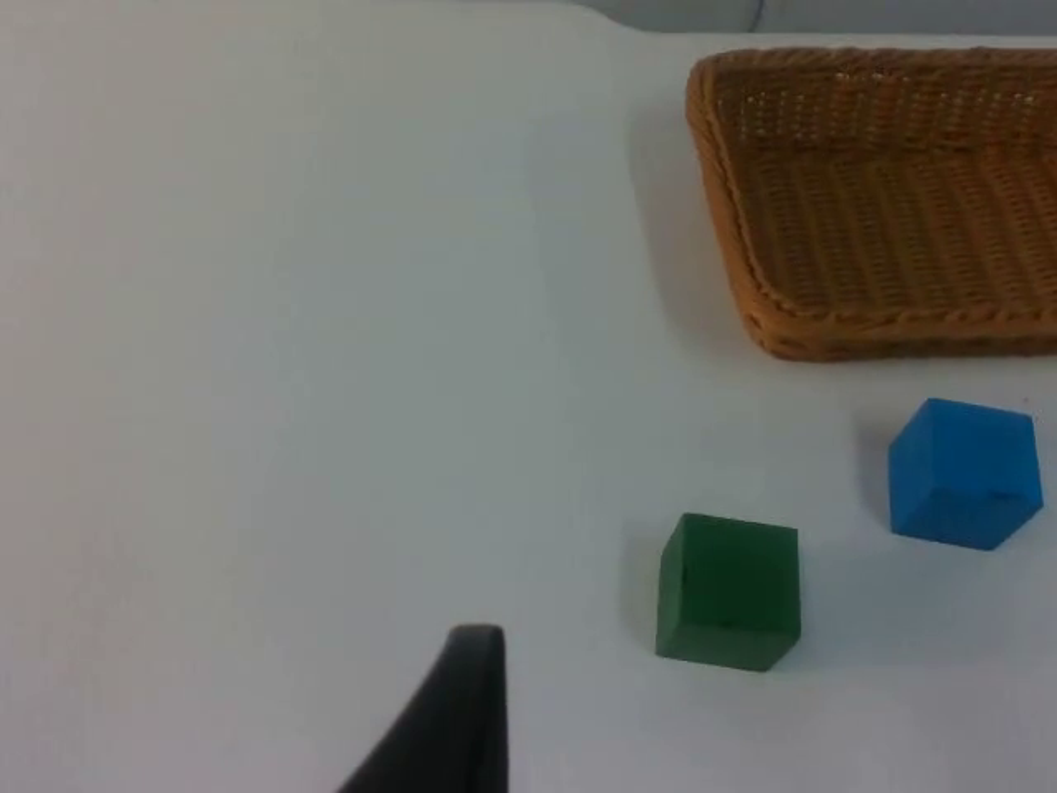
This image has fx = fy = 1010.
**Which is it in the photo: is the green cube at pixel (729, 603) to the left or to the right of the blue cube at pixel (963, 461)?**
left

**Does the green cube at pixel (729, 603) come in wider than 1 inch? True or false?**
True.

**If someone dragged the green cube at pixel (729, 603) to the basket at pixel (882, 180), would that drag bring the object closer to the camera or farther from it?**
farther

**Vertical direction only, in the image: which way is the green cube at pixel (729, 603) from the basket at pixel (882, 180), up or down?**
down

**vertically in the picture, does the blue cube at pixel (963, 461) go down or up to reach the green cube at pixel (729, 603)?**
down

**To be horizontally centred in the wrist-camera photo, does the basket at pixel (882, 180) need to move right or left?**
left

